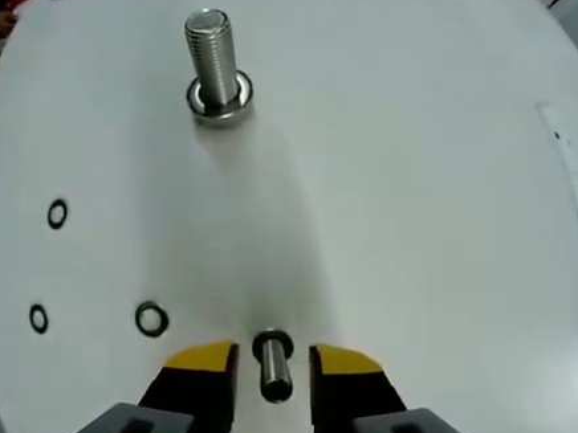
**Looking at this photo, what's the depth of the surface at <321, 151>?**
15.1 centimetres

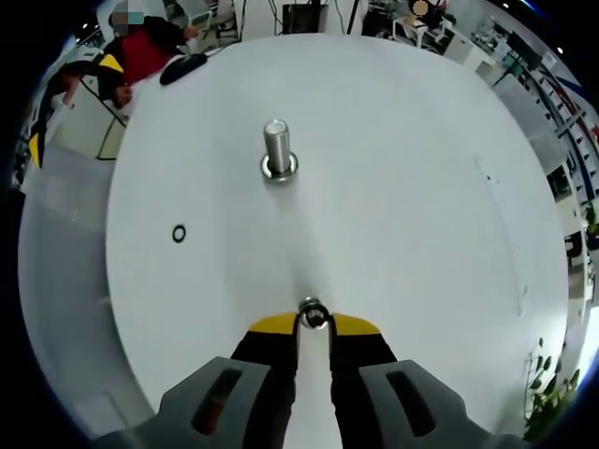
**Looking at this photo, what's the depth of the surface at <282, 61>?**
26.0 centimetres

